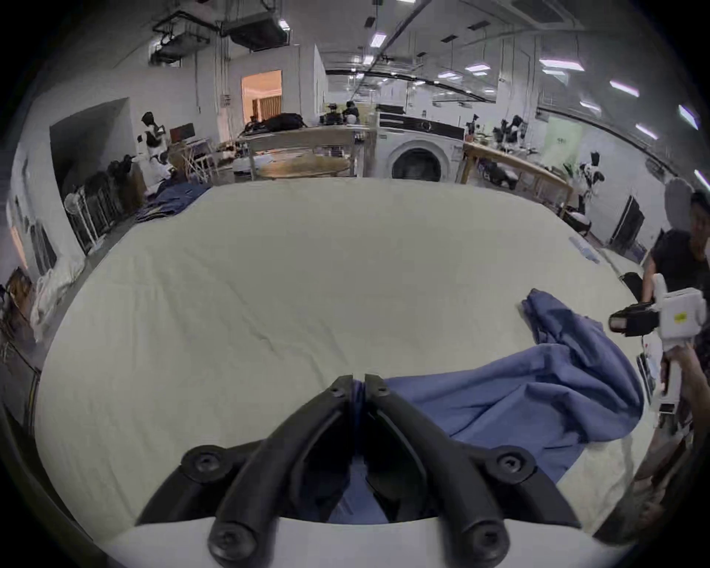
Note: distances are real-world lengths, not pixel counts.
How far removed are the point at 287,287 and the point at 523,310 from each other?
383 millimetres

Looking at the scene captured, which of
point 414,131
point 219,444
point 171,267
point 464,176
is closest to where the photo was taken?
point 219,444

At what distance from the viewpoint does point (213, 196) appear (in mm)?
605

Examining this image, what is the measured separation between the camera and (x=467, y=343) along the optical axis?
237 mm

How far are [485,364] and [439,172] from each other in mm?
1406

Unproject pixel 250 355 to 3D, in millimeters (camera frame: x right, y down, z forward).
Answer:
(-121, 82, 214)

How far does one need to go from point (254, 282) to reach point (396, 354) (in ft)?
0.754

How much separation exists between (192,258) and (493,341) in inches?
21.33

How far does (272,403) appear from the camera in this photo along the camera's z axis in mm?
178

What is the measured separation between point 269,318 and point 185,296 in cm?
16.8

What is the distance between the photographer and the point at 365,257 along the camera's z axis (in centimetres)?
35.6

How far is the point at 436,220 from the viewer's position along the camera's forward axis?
1.610 feet

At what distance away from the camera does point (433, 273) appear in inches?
13.18

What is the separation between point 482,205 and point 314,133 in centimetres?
105.8

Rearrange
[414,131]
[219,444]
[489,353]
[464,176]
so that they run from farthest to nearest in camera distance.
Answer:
[464,176] > [414,131] > [489,353] > [219,444]

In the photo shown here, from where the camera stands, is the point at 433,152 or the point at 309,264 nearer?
the point at 309,264

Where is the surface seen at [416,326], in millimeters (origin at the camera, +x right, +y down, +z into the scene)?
(77, 53, 256)

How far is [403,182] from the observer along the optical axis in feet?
2.461

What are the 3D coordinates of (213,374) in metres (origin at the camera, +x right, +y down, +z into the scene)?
(-0.161, 0.102, 0.190)

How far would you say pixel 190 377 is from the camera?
18.1 centimetres

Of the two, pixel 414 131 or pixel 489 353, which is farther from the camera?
pixel 414 131

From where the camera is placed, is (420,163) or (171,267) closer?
(171,267)

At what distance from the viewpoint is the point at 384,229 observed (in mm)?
435
